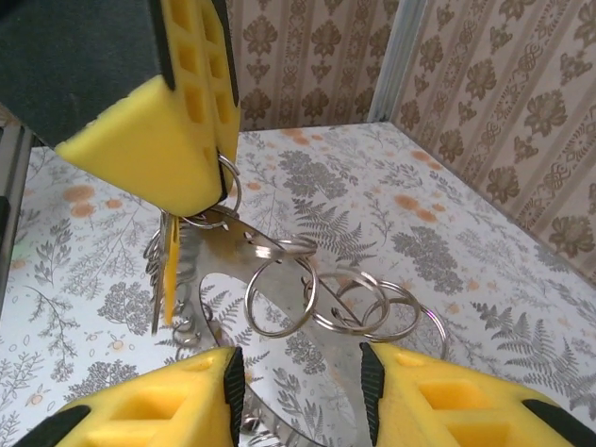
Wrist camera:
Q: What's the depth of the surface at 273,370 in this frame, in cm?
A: 35.8 cm.
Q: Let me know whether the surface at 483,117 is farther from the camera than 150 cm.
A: No.
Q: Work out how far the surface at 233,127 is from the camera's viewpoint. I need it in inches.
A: 4.9 in.
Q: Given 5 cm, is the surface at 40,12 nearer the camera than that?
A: No.
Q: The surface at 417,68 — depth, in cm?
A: 80.5 cm.
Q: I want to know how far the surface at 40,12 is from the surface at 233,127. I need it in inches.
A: 2.3 in.
